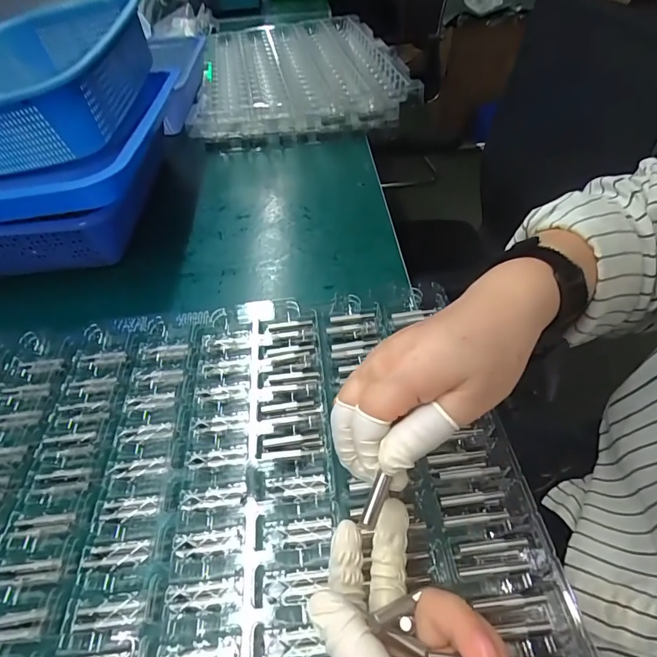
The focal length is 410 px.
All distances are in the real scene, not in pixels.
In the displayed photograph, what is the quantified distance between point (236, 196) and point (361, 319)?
1.057ft

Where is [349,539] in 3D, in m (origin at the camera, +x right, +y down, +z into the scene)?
(0.011, 0.113, 0.221)

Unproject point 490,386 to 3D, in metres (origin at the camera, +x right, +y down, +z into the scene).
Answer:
(0.079, 0.028, 0.201)

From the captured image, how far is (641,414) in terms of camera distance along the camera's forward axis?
32.4 centimetres

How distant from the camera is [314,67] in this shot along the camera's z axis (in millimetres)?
798

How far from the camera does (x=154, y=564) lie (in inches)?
10.62

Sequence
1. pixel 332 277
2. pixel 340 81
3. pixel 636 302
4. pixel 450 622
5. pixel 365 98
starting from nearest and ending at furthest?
pixel 450 622 → pixel 636 302 → pixel 332 277 → pixel 365 98 → pixel 340 81

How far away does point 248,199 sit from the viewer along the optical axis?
0.596 meters

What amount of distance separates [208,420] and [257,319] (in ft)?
0.350

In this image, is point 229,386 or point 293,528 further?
point 229,386

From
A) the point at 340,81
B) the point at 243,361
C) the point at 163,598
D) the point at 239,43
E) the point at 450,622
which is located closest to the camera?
the point at 450,622

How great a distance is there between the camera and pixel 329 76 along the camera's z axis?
0.770 meters

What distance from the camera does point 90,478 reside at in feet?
1.024

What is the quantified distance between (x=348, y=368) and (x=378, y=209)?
26.3 cm

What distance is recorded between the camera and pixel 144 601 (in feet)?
0.844

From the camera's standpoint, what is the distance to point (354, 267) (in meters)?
0.470

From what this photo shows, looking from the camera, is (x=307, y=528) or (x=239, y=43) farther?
(x=239, y=43)

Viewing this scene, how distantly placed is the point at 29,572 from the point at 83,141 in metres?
0.423

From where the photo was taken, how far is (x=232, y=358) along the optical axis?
0.384 m

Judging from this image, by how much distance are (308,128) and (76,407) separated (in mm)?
541

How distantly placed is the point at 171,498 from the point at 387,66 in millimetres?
742

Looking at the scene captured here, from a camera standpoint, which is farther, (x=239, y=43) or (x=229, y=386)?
(x=239, y=43)

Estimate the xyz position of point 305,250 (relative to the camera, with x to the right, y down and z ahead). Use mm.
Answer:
(-29, -95, 505)
